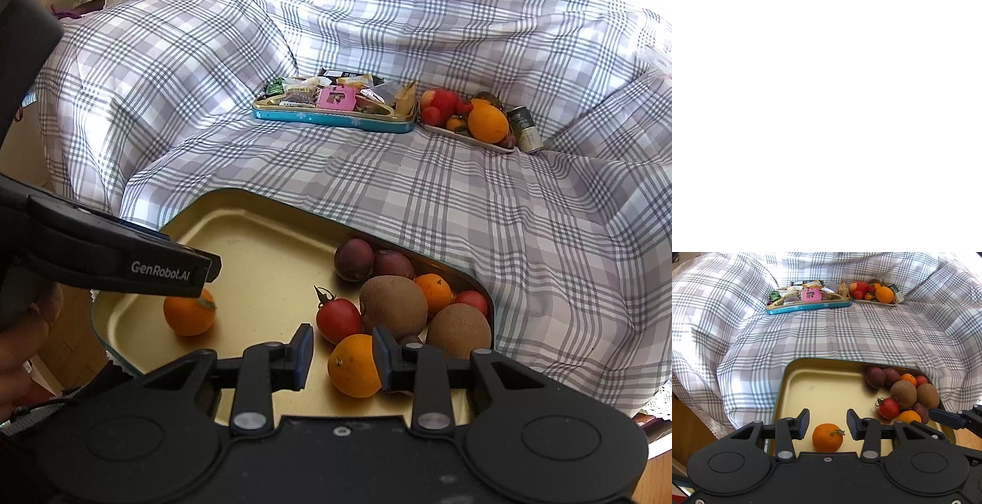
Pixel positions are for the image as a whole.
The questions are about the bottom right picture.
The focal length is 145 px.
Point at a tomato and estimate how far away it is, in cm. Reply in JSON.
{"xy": [888, 408], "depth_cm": 22.2}
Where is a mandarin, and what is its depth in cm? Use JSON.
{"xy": [827, 437], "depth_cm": 17.1}
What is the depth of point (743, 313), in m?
0.402
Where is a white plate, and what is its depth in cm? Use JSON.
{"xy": [873, 302], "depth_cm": 47.1}
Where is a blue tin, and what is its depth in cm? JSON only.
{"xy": [807, 306], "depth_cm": 43.0}
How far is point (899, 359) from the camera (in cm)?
29.7
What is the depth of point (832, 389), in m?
0.270
